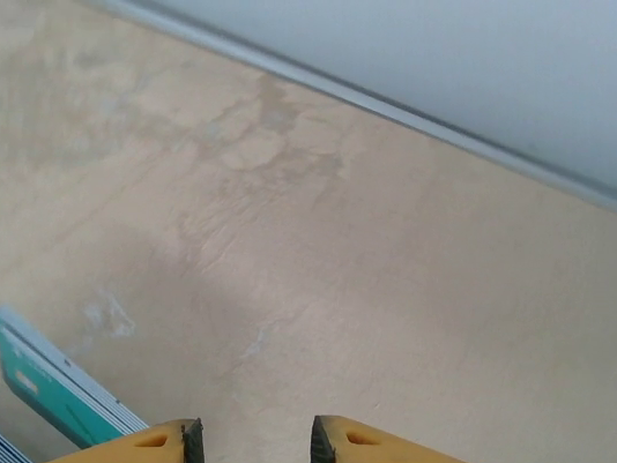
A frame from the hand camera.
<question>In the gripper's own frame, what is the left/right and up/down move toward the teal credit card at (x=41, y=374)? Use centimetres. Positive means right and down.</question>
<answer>(-7.9, 3.4)</answer>
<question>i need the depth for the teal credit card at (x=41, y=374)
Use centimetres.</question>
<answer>16.4</answer>
